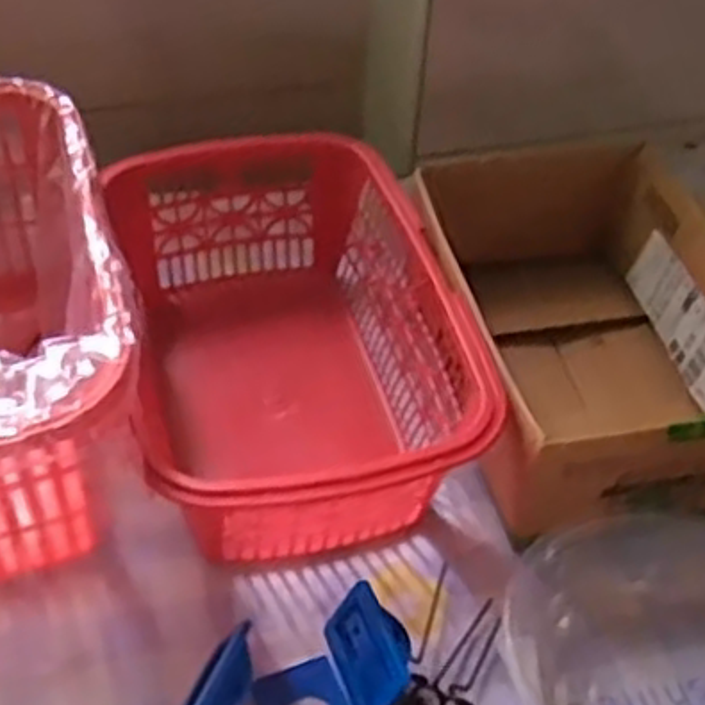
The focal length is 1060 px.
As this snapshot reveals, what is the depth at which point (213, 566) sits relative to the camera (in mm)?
445

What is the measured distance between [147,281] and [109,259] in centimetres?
13.0

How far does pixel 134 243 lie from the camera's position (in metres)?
0.52

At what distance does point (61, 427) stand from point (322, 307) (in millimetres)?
225

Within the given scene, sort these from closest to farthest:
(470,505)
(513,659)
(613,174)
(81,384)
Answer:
(81,384) < (513,659) < (470,505) < (613,174)

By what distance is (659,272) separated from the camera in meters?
0.53

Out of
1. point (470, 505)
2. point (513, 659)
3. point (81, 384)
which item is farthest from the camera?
point (470, 505)

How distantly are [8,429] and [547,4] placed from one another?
1.251ft

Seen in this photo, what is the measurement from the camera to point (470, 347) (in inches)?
17.33

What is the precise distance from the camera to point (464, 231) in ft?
1.91

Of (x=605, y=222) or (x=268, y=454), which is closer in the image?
(x=268, y=454)

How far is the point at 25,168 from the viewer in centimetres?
51.8

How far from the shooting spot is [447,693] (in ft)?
1.34

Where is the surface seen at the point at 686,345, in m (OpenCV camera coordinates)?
(0.156, -0.004, 0.511)

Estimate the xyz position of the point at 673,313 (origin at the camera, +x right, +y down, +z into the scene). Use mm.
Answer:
(154, -19, 524)

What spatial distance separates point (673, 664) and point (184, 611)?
0.634 ft

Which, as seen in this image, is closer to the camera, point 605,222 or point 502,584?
point 502,584

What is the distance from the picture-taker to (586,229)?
22.29 inches

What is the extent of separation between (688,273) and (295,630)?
250 mm

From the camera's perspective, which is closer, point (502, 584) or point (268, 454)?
point (502, 584)

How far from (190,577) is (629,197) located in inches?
11.48

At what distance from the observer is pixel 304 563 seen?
17.66 inches

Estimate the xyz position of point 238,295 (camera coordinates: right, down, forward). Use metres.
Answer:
(-0.060, -0.030, 0.554)
